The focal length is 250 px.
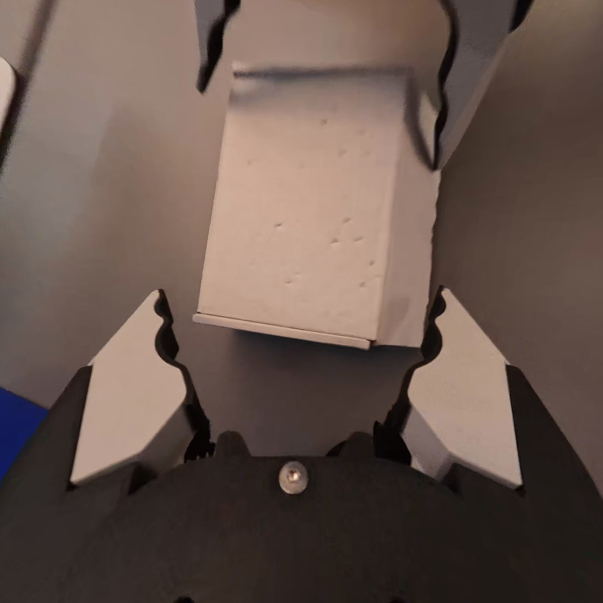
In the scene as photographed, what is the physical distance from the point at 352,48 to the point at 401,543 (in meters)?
0.286

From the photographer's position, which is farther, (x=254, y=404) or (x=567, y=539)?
(x=254, y=404)

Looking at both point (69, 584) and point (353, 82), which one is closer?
point (69, 584)

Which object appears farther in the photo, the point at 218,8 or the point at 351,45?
the point at 351,45

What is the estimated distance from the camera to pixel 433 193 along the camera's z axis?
16.8 centimetres

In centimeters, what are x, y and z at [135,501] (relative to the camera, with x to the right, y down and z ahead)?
(-3.1, 3.7, 4.7)

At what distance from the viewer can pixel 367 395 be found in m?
0.186

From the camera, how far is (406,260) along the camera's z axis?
15.0 centimetres

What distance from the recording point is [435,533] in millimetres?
43

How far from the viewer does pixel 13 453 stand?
0.167 metres

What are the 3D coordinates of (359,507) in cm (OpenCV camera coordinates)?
(1.1, 3.7, 4.6)

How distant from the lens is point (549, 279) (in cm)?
17.1

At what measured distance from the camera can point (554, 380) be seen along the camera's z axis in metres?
0.168

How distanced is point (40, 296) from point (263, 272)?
0.768 feet

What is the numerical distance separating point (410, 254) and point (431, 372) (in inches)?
3.73

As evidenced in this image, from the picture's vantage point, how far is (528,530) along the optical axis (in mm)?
46

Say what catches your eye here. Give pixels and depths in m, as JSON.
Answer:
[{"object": "closed white mailer box", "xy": [303, 212], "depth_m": 0.143}, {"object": "blue bin", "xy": [19, 404], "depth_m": 0.219}, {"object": "grey table", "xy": [98, 195], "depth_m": 0.227}]

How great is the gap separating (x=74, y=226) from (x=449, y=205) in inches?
12.47
